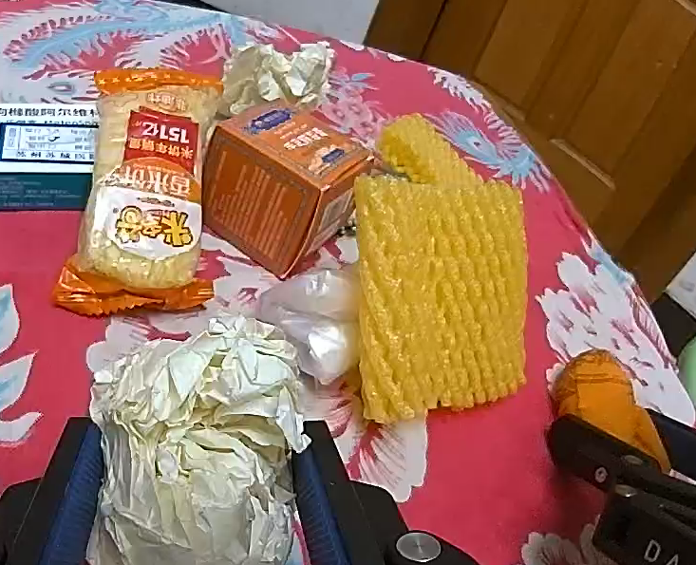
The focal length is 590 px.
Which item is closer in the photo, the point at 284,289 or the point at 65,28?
the point at 284,289

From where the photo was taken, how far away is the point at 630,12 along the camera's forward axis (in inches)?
50.57

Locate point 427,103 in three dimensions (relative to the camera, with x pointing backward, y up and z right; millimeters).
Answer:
(-411, 128, 62)

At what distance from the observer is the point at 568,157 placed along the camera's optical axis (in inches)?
61.24

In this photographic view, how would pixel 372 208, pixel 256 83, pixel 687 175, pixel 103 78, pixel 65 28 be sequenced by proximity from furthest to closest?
1. pixel 687 175
2. pixel 65 28
3. pixel 256 83
4. pixel 103 78
5. pixel 372 208

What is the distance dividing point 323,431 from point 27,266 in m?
0.129

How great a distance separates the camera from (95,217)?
0.172 m

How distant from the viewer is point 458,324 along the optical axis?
198mm

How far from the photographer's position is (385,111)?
1.221ft

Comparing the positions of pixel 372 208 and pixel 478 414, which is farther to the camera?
pixel 478 414

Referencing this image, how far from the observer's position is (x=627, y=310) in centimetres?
32.0

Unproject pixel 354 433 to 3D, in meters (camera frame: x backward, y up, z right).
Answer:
(-0.187, -0.049, 0.003)

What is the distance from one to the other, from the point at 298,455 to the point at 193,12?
376 millimetres

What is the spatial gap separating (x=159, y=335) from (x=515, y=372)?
13.3 cm

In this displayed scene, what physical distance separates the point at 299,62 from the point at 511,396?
172mm

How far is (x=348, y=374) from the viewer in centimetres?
20.5

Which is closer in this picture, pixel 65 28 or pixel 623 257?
pixel 65 28

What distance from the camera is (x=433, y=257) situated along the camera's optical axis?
19.1cm

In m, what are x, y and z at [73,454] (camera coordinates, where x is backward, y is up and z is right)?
(-0.089, -0.030, -0.046)

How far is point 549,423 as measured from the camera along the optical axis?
0.230 metres

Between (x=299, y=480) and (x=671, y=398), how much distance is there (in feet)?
0.858

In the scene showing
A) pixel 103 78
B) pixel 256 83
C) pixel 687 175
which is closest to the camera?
pixel 103 78

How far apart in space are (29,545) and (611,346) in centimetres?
29.0
